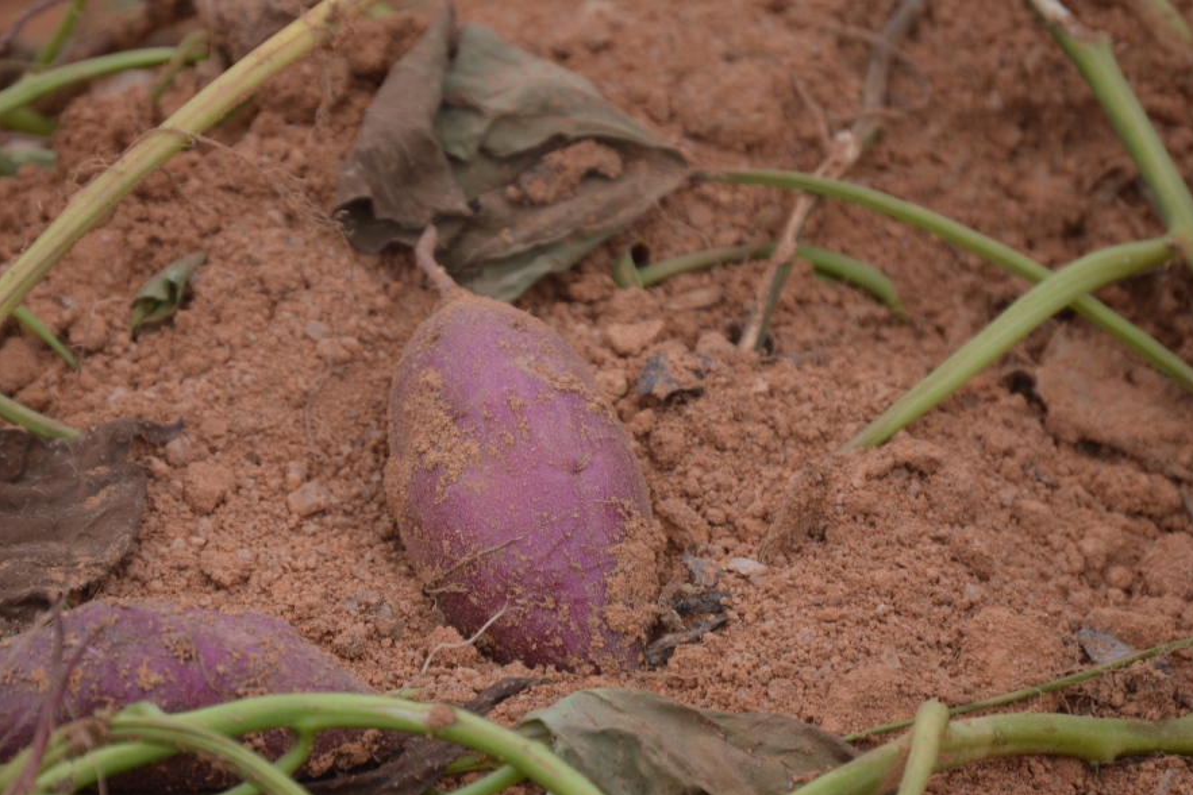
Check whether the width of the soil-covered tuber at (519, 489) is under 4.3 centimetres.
Nope.

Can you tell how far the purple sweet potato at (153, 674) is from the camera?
The depth is 52 centimetres.

